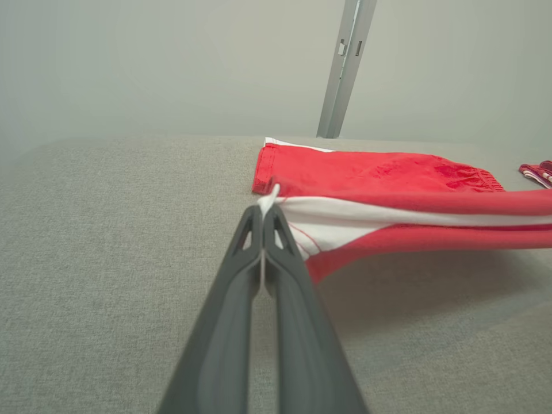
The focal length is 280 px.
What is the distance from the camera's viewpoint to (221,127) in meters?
0.773

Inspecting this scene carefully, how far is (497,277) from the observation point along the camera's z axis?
0.290m

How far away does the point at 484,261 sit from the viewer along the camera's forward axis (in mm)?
303

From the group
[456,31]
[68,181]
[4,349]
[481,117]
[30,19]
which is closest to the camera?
[4,349]

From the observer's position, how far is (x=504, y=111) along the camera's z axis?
36.27 inches

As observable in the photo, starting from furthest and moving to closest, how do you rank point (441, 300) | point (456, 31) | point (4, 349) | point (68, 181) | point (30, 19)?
point (456, 31)
point (30, 19)
point (68, 181)
point (441, 300)
point (4, 349)

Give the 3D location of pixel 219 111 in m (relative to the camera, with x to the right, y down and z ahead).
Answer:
(-0.153, -0.261, 0.743)

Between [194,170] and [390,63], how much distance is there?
66.0cm

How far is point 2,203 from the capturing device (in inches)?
11.37

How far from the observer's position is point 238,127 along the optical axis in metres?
0.784

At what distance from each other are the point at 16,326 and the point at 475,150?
71.7 cm

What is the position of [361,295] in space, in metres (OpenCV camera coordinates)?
(0.075, 0.077, 0.253)

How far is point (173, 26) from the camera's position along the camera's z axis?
1.976ft

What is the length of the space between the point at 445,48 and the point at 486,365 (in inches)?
32.25

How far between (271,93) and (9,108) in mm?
673

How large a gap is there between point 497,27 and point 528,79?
0.228 m

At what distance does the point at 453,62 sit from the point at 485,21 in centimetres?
11.6

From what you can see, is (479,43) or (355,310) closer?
(355,310)

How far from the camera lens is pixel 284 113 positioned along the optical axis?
78.5 cm

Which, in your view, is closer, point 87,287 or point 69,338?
point 69,338

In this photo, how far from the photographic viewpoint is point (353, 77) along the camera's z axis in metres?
0.762

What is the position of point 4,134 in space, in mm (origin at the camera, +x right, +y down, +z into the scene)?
(-723, -192, 661)

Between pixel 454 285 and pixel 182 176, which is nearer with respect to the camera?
pixel 454 285
